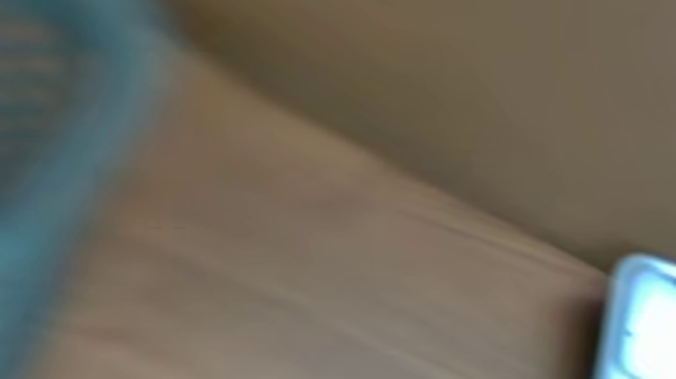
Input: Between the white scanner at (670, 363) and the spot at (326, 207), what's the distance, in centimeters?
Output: 26.8 cm
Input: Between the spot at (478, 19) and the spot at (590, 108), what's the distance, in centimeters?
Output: 10.3 cm
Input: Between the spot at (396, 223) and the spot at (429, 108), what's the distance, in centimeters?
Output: 9.7 cm
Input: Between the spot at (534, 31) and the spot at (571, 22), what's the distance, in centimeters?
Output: 2.6 cm
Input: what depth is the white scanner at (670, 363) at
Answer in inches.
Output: 21.5 in
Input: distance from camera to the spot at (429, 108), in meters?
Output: 0.628 m
